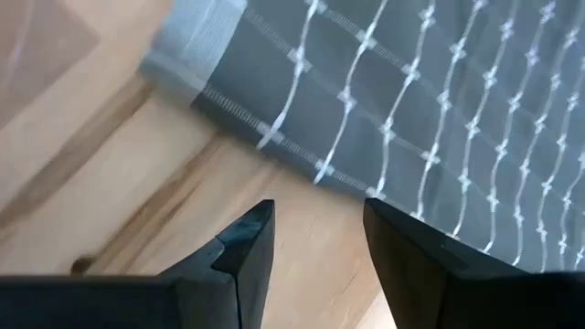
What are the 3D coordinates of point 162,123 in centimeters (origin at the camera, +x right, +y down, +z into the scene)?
(-5.0, -1.6, 11.4)

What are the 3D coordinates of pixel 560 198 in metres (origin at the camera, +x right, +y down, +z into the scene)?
(0.201, 0.025, 0.220)

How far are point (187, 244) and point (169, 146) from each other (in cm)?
4.0

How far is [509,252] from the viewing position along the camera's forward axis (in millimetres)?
197

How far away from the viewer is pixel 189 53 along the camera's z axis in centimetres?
10.8

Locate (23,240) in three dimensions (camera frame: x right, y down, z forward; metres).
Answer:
(-0.090, 0.025, 0.098)

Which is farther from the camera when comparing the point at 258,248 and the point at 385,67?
the point at 385,67

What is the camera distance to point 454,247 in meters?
0.07

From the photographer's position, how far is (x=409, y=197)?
156 millimetres

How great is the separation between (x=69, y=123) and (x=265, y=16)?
82 millimetres

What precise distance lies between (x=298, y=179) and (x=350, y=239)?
0.141 ft

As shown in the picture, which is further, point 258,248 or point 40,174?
point 40,174

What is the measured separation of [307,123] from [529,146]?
0.570 feet

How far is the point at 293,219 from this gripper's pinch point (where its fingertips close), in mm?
31

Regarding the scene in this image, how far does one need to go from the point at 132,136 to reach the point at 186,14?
1.92 inches

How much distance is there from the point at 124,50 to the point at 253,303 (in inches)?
3.85

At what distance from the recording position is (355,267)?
6.00 inches

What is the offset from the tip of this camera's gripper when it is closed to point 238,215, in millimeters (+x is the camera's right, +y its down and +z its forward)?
(-34, 3, 19)

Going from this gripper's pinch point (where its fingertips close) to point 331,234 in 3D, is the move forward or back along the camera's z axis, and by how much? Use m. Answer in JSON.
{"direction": "forward", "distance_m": 0.037}

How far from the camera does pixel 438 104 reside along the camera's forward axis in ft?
0.54

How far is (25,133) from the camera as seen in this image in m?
0.10

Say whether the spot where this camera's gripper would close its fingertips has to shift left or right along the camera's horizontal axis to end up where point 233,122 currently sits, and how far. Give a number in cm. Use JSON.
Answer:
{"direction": "left", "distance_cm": 3.4}

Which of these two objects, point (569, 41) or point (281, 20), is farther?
point (569, 41)

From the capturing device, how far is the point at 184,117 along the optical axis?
0.12 meters

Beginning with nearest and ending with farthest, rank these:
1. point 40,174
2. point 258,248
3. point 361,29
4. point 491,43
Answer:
point 258,248 → point 40,174 → point 361,29 → point 491,43

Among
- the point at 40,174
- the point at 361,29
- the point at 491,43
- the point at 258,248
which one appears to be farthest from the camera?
the point at 491,43

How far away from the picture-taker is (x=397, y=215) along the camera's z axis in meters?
0.09
